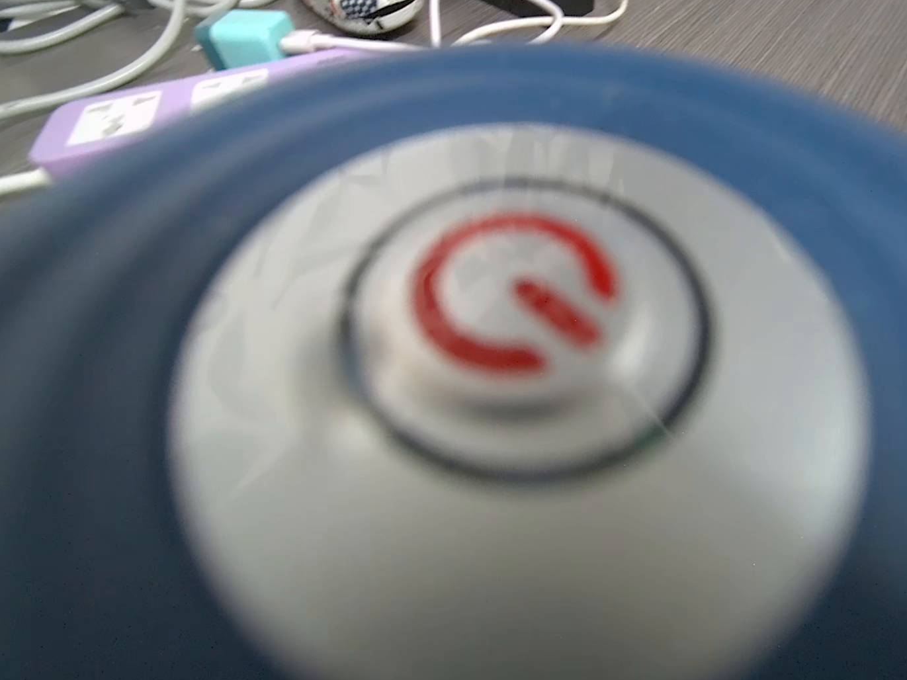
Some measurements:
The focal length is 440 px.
gripper close to the purple power strip at (93, 125): should it move right or left to back off?
right
Is 40 centimeters forward too short, in the sense that the gripper's fingertips would stop short of the purple power strip at (93, 125)?
no
